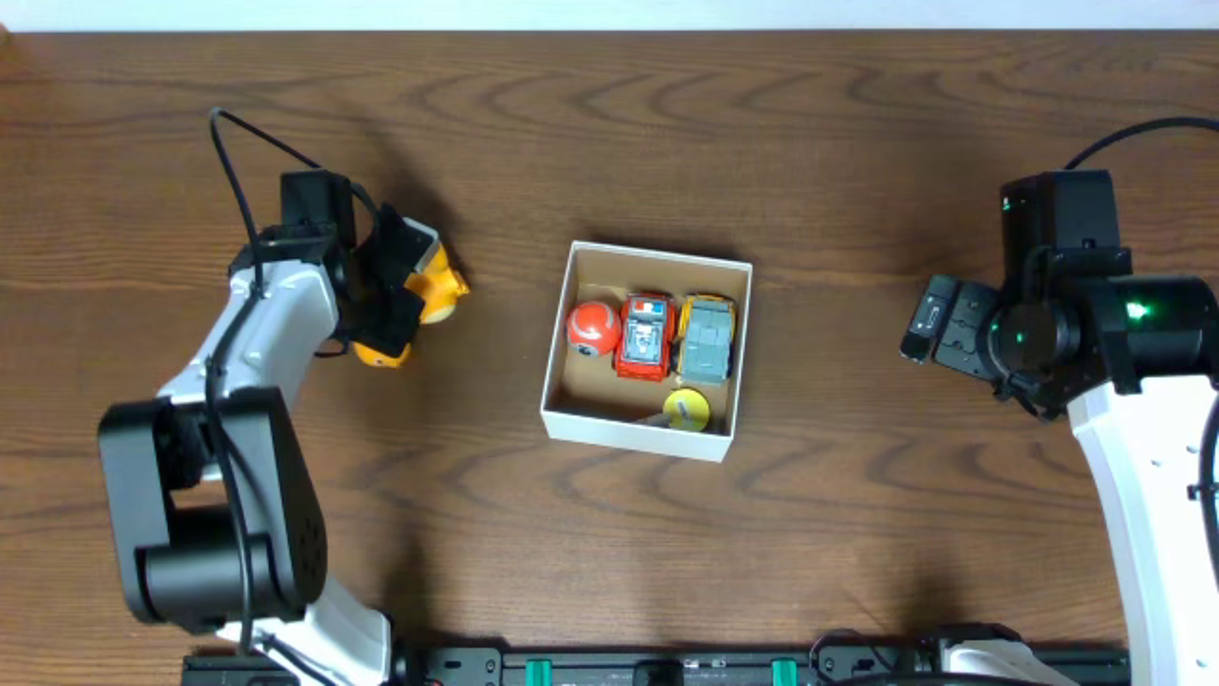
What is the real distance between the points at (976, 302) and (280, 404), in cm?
47.7
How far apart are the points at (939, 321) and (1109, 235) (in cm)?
16.1
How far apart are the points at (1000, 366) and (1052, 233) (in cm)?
11.0
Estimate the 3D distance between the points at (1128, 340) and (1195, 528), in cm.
9.5
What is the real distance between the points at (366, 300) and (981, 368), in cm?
50.4
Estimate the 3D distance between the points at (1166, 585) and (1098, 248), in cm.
19.7
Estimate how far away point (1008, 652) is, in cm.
65.7
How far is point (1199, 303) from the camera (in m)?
0.447
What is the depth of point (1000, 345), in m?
0.573
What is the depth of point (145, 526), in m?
0.457
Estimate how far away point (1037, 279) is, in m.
0.526
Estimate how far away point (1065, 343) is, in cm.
45.9
